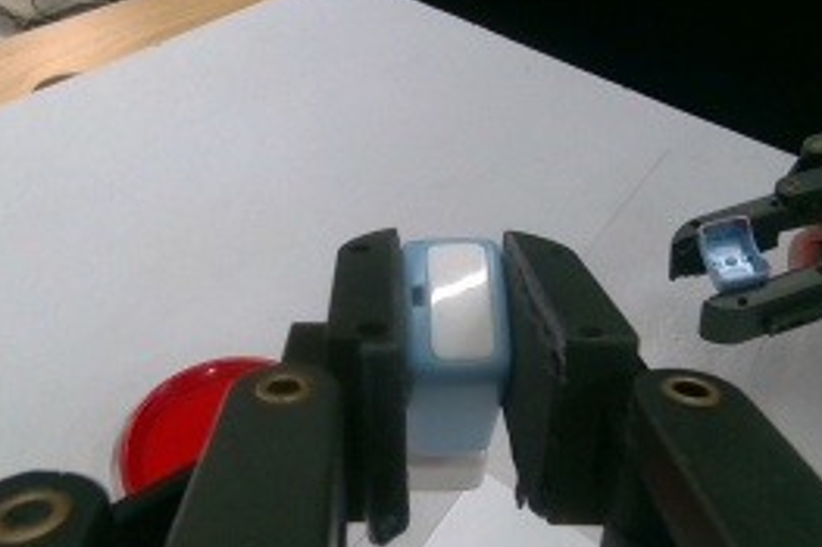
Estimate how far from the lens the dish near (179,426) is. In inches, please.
9

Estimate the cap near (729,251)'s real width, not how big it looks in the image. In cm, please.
2

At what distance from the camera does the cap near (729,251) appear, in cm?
23

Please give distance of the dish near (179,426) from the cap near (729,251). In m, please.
0.20

